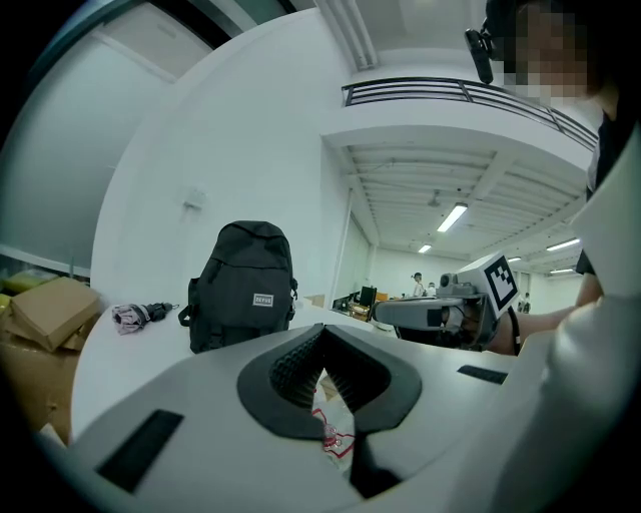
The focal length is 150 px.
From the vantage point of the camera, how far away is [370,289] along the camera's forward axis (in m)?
4.140

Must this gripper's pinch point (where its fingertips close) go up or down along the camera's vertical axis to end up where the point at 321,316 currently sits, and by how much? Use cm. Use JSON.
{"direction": "down", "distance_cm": 35.0}

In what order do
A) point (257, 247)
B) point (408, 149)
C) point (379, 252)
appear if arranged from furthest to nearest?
point (379, 252) → point (408, 149) → point (257, 247)

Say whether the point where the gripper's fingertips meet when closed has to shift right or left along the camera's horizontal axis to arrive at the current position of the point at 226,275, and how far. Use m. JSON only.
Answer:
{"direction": "left", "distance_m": 0.239}

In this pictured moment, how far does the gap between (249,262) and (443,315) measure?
40.8 cm

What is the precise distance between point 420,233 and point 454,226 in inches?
41.81

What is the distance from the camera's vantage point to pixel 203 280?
285mm

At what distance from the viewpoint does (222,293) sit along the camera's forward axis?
308mm

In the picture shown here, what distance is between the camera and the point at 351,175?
209.3 centimetres

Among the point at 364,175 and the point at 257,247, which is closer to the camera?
the point at 257,247

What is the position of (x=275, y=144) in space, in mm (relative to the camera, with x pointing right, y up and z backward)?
(-315, 767, -874)

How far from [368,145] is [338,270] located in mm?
1830

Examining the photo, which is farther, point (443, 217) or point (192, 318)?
point (443, 217)

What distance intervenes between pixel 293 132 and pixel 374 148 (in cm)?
119.2

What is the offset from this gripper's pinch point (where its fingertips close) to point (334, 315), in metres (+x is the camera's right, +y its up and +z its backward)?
(0.079, -0.372, -0.942)

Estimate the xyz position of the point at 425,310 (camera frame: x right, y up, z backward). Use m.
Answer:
(0.106, -0.055, -0.133)

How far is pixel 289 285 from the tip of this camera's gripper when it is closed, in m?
0.326

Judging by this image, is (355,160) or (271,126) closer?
(271,126)

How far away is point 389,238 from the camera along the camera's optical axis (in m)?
4.263

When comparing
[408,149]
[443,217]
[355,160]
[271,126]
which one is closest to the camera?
[271,126]

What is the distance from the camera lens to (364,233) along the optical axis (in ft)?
13.570

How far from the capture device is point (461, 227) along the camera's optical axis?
2803 millimetres

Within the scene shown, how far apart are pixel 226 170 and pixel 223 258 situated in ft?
1.906

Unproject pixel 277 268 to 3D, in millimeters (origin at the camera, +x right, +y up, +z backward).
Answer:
(-124, -32, -414)

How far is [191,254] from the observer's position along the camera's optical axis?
1.860 ft

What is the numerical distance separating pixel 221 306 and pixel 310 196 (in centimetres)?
131.9

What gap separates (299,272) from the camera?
1.456m
